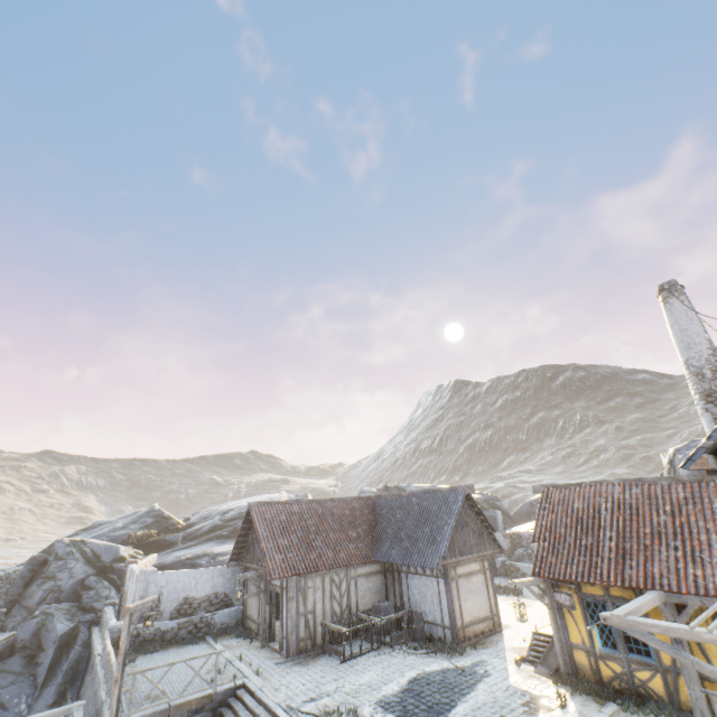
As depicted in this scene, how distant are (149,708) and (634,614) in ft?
46.4

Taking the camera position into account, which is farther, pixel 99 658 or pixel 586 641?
pixel 99 658

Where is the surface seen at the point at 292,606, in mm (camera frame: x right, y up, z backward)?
(-2759, -10448, -15094)

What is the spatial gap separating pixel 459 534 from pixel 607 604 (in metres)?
6.33

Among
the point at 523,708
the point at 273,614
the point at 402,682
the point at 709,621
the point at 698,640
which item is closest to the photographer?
the point at 698,640

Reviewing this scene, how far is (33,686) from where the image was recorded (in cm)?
1852

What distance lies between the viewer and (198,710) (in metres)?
11.9

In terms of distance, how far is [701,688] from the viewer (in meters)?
8.91

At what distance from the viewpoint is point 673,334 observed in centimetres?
1219

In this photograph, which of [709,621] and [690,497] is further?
[690,497]

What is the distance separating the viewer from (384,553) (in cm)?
1759

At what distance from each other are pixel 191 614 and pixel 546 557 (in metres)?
17.2

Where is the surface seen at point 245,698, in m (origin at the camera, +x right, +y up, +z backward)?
(-3.77, -11.39, -12.01)

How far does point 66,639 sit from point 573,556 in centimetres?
2649

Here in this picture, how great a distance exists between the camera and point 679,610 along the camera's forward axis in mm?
9586

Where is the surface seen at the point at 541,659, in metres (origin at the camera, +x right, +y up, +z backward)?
(6.28, -10.32, -12.30)

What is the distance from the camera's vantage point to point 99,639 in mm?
18562

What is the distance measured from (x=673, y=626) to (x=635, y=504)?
5.26m

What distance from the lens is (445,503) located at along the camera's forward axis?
17250 mm

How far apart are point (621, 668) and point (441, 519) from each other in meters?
7.41

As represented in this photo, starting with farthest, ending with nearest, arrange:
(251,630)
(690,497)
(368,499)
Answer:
(368,499) > (251,630) > (690,497)

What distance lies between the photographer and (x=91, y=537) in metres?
28.2

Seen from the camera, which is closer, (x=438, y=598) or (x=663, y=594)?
(x=663, y=594)
